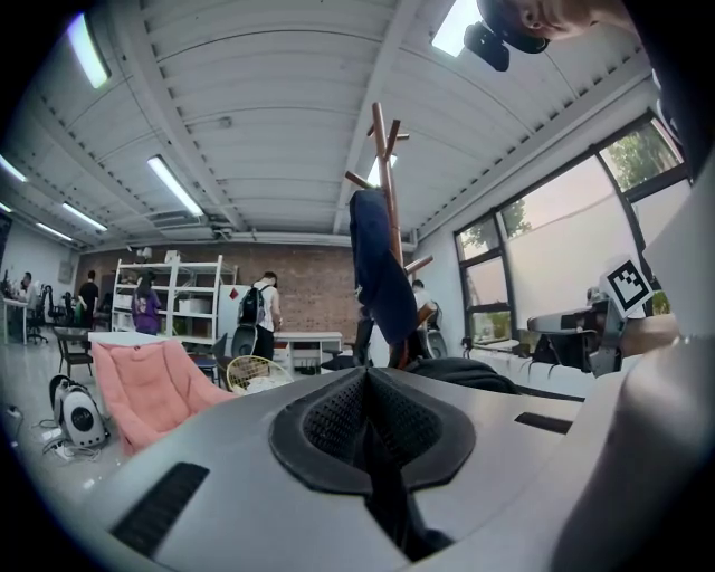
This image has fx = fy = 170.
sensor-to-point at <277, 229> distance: 327cm
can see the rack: Yes
